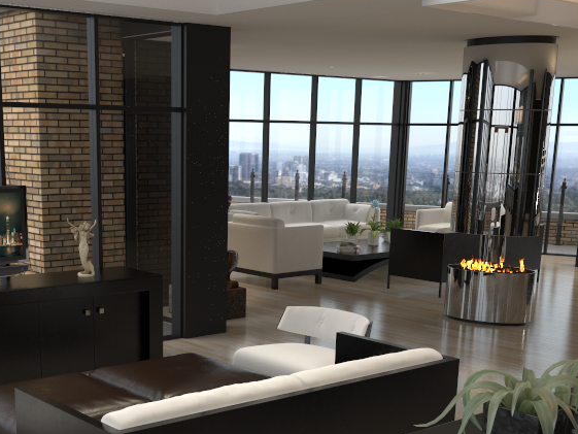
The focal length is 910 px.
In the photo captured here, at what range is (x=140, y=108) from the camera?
783 cm

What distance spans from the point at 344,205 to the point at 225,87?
6.78 m

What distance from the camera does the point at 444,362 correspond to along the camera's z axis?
4501mm

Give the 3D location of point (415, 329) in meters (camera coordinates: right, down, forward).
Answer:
(1.24, 1.10, 8.99)

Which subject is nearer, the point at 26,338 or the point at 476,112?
the point at 26,338

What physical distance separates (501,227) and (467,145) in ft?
2.86

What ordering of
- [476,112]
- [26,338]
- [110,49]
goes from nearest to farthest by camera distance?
[26,338], [110,49], [476,112]

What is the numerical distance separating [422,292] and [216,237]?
3691mm

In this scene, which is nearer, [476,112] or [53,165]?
[53,165]

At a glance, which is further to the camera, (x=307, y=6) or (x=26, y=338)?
(x=307, y=6)

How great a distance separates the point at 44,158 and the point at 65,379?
9.24ft

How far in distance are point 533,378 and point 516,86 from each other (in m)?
7.25

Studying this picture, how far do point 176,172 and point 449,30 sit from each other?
2.73 meters

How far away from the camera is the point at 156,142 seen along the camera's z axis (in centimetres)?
803

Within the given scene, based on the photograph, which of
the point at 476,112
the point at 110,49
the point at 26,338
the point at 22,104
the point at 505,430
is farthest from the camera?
the point at 476,112

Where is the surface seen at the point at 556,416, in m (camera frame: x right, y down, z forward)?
(0.59, 0.44, 2.01)

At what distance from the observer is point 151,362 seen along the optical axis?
17.7 feet

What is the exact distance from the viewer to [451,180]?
15.9m

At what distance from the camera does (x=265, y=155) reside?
14.2 m

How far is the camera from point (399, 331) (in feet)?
29.1

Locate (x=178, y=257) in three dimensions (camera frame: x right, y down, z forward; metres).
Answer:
(-0.99, 0.36, 8.24)

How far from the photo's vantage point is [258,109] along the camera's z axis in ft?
46.0

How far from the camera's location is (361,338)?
5.00 m
